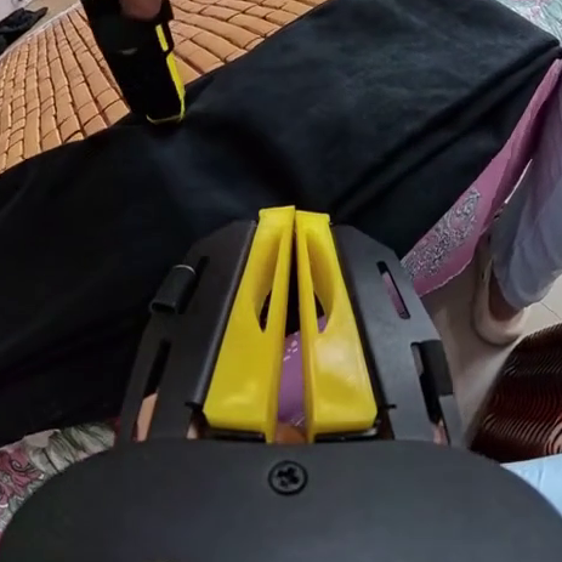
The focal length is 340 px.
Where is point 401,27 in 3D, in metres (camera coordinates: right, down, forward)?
(0.112, -0.232, 0.246)

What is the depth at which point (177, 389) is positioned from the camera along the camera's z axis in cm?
7.1

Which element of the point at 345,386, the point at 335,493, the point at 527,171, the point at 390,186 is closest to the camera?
the point at 335,493

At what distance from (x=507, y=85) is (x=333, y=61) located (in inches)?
5.95

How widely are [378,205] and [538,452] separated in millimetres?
466

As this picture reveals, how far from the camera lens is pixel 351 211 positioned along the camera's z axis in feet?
0.669

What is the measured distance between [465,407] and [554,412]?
30.4 centimetres

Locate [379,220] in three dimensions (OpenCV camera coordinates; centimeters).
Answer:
(6.2, -3.7, 20.8)

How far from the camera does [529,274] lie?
56.7 cm

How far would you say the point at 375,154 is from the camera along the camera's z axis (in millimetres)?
203

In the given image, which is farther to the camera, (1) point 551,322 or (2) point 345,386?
(1) point 551,322

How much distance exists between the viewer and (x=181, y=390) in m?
0.071

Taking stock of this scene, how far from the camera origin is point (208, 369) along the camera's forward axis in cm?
7.5

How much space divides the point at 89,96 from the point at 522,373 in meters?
0.917

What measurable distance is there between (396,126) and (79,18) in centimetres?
95.5

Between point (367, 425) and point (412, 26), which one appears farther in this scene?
point (412, 26)

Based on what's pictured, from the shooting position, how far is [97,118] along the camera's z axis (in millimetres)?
351

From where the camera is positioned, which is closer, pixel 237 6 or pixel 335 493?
pixel 335 493

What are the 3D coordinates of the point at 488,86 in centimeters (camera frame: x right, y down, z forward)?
(16.0, -14.2, 20.1)

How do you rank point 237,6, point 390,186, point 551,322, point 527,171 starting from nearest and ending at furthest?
point 390,186 < point 237,6 < point 527,171 < point 551,322

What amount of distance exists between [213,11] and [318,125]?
39.1cm

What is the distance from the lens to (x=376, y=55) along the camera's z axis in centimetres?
24.0

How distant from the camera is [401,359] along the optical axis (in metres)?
0.075
